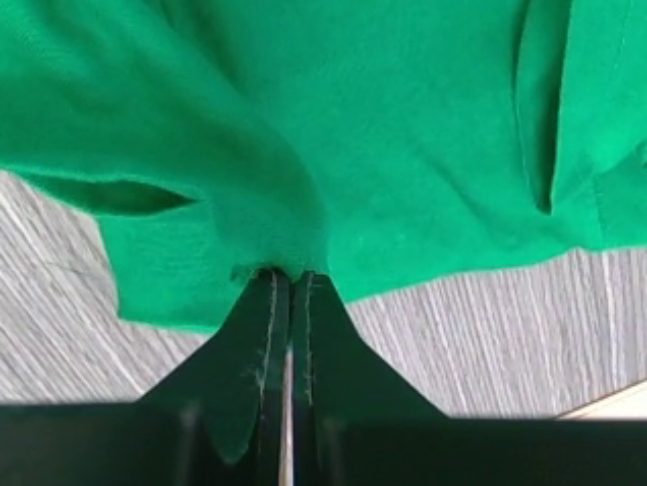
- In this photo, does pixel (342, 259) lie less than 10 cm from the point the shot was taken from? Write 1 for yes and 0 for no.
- 0
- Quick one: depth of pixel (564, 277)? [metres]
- around 0.292 m
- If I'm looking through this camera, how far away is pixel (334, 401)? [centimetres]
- around 8.5 cm
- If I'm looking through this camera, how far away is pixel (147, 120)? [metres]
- around 0.184 m
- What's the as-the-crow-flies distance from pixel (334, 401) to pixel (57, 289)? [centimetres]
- around 17.1 cm
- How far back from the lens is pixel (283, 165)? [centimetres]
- around 19.0 cm
